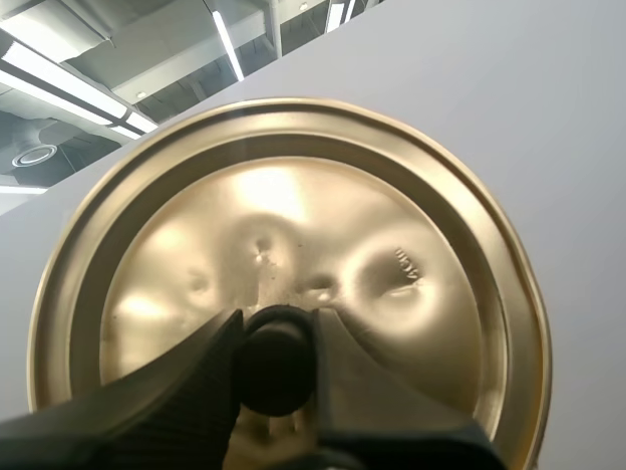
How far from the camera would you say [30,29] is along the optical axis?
17.19 inches

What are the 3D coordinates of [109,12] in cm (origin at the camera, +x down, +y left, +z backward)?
(-25.1, 22.9, -43.7)

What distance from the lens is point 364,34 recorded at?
0.669ft

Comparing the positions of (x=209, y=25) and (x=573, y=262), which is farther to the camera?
(x=209, y=25)

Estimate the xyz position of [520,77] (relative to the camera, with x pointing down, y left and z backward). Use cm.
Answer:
(-8.2, -10.8, -19.9)

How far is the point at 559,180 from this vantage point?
7.51 inches

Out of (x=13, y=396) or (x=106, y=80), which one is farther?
(x=106, y=80)

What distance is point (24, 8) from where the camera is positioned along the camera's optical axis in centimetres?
41.9

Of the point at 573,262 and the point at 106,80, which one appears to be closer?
the point at 573,262

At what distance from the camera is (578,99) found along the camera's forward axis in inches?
7.63

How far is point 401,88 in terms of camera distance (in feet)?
0.660

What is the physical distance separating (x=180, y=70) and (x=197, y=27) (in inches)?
2.23

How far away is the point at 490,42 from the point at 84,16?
0.447 m

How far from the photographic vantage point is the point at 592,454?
17.3 cm

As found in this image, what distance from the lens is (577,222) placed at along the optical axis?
18.7 centimetres

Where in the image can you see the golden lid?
(325, 223)

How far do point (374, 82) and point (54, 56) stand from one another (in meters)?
0.440

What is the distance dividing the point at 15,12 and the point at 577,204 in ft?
1.808
